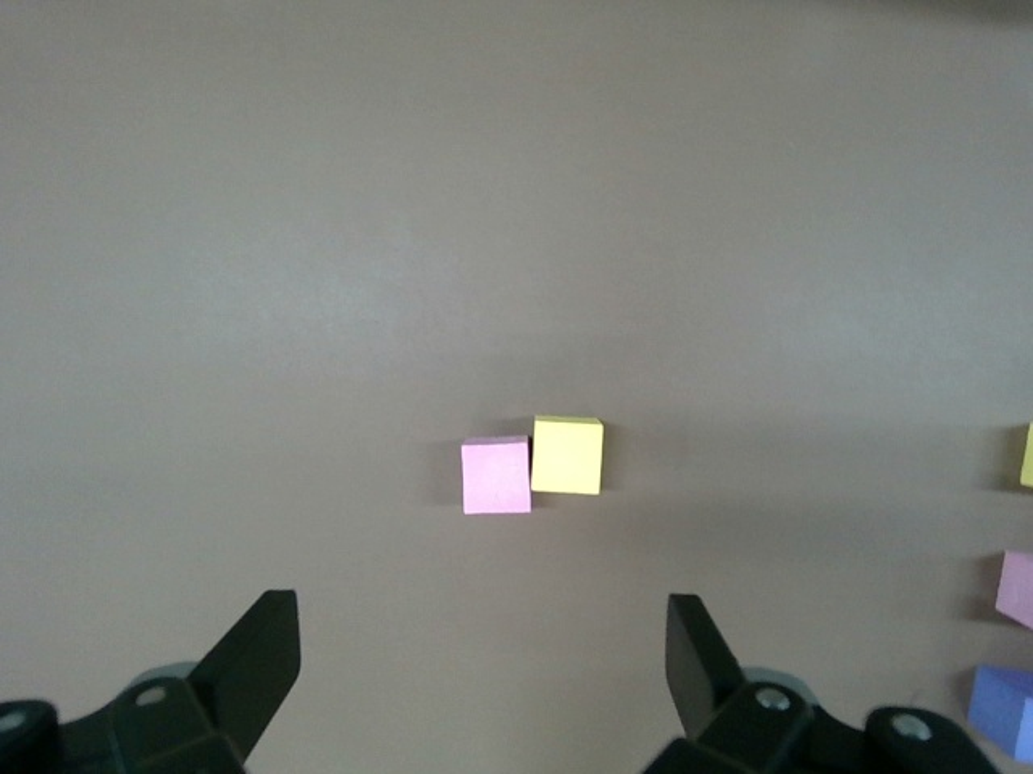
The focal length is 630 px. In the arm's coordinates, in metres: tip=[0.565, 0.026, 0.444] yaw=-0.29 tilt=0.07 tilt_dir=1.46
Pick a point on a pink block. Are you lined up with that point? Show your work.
Pink block: at (496, 463)
Spot straight below the gripper: (517, 456)
Gap right in the image ≈ -0.019 m
Gap up in the image ≈ -0.007 m
Image right, in the arm's axes = (cos(yaw), sin(yaw)) = (cos(-0.29), sin(-0.29)) = (0.958, -0.286)
Image up, in the arm's axes = (-sin(yaw), cos(yaw)) = (0.286, 0.958)
Move = gap right × image right + gap up × image up = -0.019 × (0.958, -0.286) + (-0.007) × (0.286, 0.958) = (-0.020, -0.001) m
Goal = tip + move = (0.565, 0.026) + (-0.020, -0.001) = (0.545, 0.025) m
Length of the move = √((-0.020)² + (-0.001)²) = 0.02002 m
Lined up (within 0.02 m)? 0.02002 ≥ 0.02, so no
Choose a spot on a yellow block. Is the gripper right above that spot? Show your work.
Yellow block: at (568, 442)
Spot straight below the gripper: (517, 456)
Gap right in the image ≈ 0.046 m
Gap up in the image ≈ 0.011 m
Image right, in the arm's axes = (cos(yaw), sin(yaw)) = (cos(-0.29), sin(-0.29)) = (0.958, -0.286)
Image up, in the arm's axes = (-sin(yaw), cos(yaw)) = (0.286, 0.958)
Move = gap right × image right + gap up × image up = 0.046 × (0.958, -0.286) + 0.011 × (0.286, 0.958) = (0.047, -0.003) m
Goal = tip + move = (0.565, 0.026) + (0.047, -0.003) = (0.612, 0.023) m
Length of the move = √(0.047² + (-0.003)²) = 0.047 m
Lined up (within 0.02 m)? 0.047 ≥ 0.02, so no
